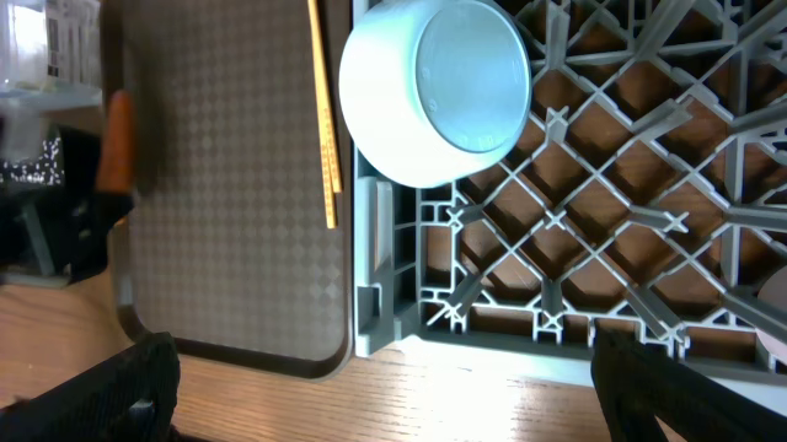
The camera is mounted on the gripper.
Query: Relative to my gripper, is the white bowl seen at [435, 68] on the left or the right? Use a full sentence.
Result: The lateral correction needed for the white bowl seen at [435, 68] is to the right.
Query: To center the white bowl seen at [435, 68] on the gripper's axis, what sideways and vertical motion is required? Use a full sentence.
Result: To line the gripper up with the white bowl seen at [435, 68] in its own frame, it should move 0.022 m to the right and 0.057 m up.
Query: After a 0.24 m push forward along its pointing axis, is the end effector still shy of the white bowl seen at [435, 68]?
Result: Nope
